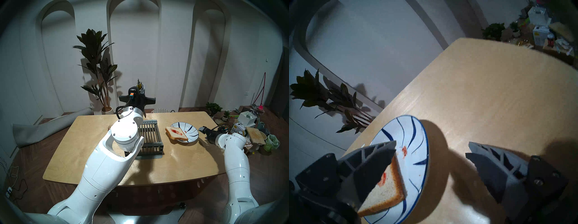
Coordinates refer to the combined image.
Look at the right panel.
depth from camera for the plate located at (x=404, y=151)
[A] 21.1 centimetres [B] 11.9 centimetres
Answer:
A
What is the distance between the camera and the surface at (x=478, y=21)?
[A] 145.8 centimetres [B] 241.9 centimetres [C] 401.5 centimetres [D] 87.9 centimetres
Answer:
A
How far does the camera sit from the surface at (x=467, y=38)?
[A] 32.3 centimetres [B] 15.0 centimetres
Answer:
A
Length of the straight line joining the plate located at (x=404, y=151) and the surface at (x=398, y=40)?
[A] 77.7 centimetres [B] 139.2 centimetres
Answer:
B
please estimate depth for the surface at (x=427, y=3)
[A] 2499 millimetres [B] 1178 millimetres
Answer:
B
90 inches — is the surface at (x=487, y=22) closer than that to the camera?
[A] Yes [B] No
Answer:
A
